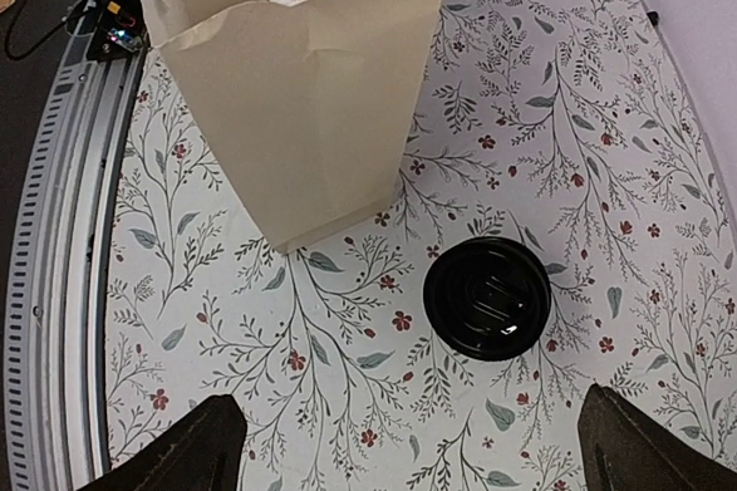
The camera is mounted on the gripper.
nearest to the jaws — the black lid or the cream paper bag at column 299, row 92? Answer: The cream paper bag.
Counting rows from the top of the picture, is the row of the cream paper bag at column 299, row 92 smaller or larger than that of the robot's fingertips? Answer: Smaller.
